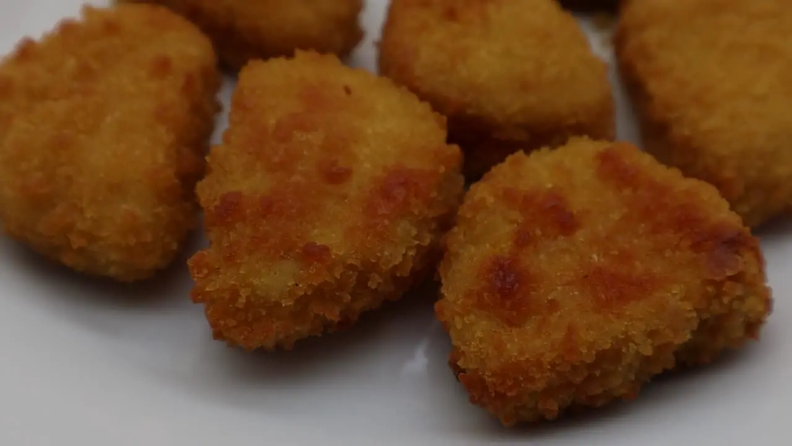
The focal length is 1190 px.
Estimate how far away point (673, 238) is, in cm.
16.5
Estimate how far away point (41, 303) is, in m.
0.175
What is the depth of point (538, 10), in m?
0.196
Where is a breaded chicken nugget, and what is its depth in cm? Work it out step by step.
Pixel: (593, 279)
Edge pixels: (438, 314), (757, 240)
Apparent size = √((757 − 438)² + (314 − 240)²) = 327 px
True size ≈ 4.5 cm
Distance = focal length × true size ÷ apparent size = 1190 × 4.5 ÷ 327 = 16.4 cm
